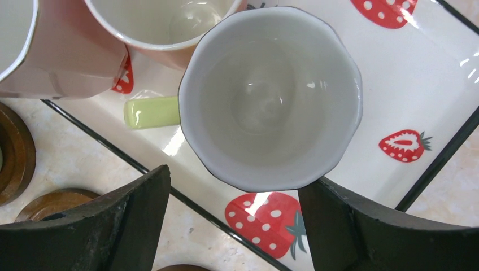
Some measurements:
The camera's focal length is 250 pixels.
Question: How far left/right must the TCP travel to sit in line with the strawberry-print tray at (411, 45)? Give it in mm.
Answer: About 157 mm right, I think.

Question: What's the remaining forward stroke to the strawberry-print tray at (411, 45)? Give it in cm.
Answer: 12.0 cm forward.

